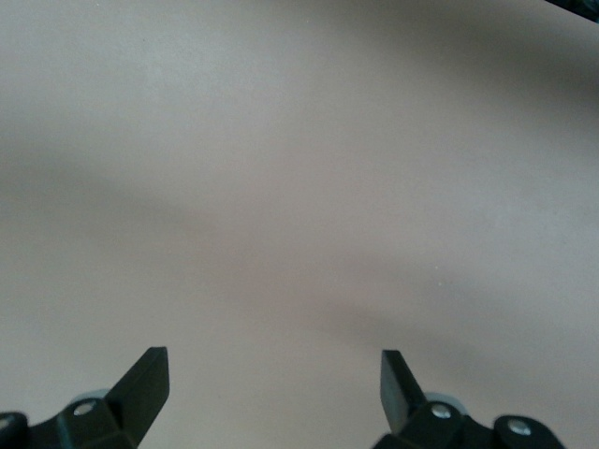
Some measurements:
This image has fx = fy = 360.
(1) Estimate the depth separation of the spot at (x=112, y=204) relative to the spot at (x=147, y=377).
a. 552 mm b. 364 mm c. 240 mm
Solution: b
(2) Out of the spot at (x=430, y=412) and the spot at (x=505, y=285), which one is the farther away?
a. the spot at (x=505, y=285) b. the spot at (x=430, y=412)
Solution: a
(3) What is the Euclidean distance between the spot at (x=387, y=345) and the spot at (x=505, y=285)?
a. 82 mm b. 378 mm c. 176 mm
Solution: c
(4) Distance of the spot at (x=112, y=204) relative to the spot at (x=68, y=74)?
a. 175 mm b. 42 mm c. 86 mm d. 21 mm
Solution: a
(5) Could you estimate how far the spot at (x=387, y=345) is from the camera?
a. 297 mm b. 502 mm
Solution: b
